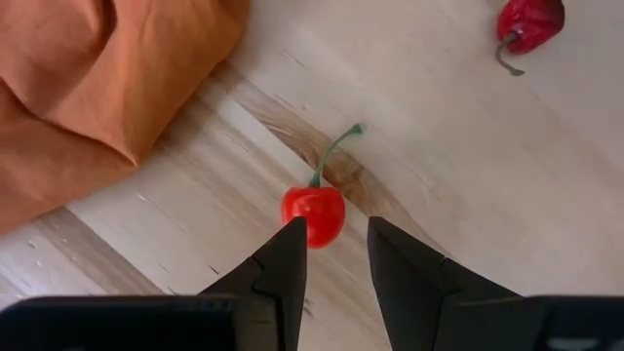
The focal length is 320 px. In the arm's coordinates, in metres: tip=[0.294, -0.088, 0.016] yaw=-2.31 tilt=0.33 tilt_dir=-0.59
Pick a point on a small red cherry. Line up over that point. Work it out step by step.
Small red cherry: pixel (314, 213)
Spot straight below the gripper: (341, 223)
Offset right in the picture ≈ -0.011 m
Offset up in the picture ≈ 0.005 m
Picture right, in the arm's axes = (cos(yaw), sin(yaw)) = (cos(-2.31), sin(-2.31)) = (-0.674, -0.739)
Picture up, in the arm's axes = (-sin(yaw), cos(yaw)) = (0.739, -0.674)
Move = offset right · picture right + offset up · picture up = -0.011 · (-0.674, -0.739) + 0.005 · (0.739, -0.674) = (0.011, 0.005) m
Target = tip + move = (0.294, -0.088) + (0.011, 0.005) = (0.305, -0.083) m
Distance to move = √(0.011² + 0.005²) = 0.012 m
Lined up already (within 0.02 m)? 0.012 < 0.02, so yes
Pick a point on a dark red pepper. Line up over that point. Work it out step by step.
Dark red pepper: pixel (526, 24)
Spot straight below the gripper: (341, 223)
Offset right in the picture ≈ 0.072 m
Offset up in the picture ≈ 0.079 m
Picture right, in the arm's axes = (cos(yaw), sin(yaw)) = (cos(-2.31), sin(-2.31)) = (-0.674, -0.739)
Picture up, in the arm's axes = (-sin(yaw), cos(yaw)) = (0.739, -0.674)
Move = offset right · picture right + offset up · picture up = 0.072 · (-0.674, -0.739) + 0.079 · (0.739, -0.674) = (0.010, -0.106) m
Target = tip + move = (0.294, -0.088) + (0.010, -0.106) = (0.304, -0.194) m
Distance to move = √(0.010² + (-0.106)²) = 0.106 m
Lined up already (within 0.02 m)? 0.106 ≥ 0.02, so no
